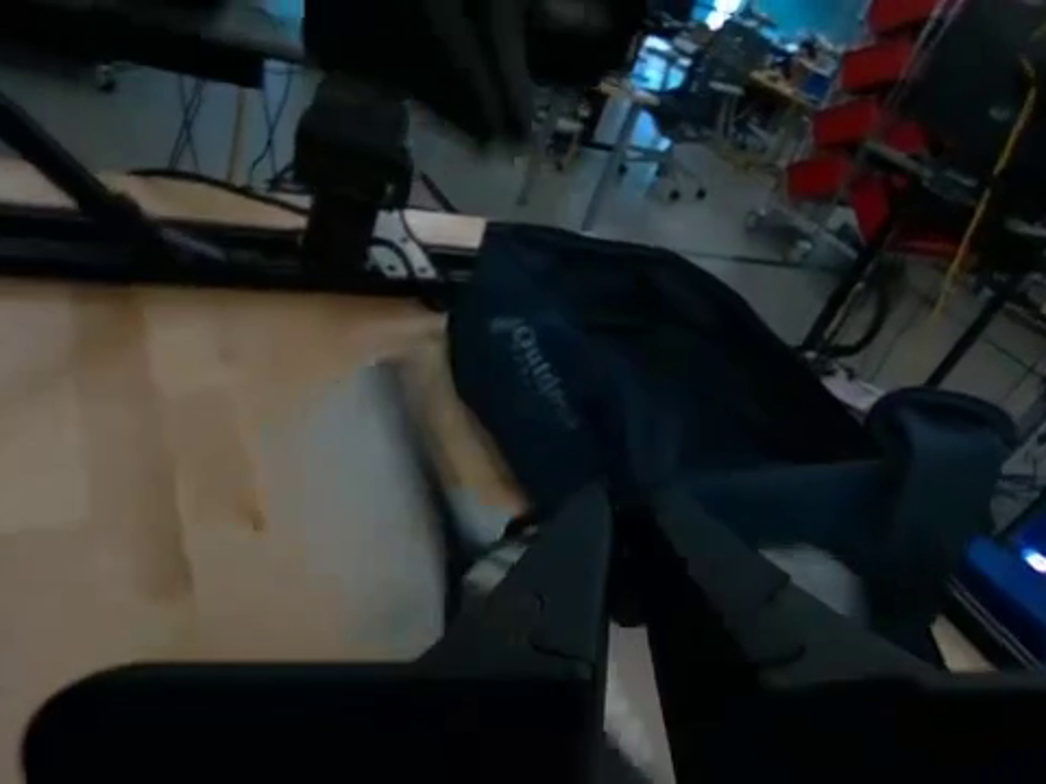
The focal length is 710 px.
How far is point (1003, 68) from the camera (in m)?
2.281
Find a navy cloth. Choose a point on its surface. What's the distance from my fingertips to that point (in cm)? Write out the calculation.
Where the fingertips would meet: pixel (625, 515), depth ≈ 10.9 cm
Navy cloth: pixel (565, 338), depth ≈ 50.4 cm
Forward = object depth - fingertip depth = 50.4 - 10.9 = 39.5 cm
Right of the fingertips ≈ -0.5 cm
Down from the fingertips ≈ -5.9 cm
Distance = sqrt(forward^2 + right^2 + down^2) = sqrt(39.5^2 + (-0.5)^2 + (-5.9)^2) = 39.9 cm
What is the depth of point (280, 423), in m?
0.459
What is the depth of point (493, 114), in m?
0.200
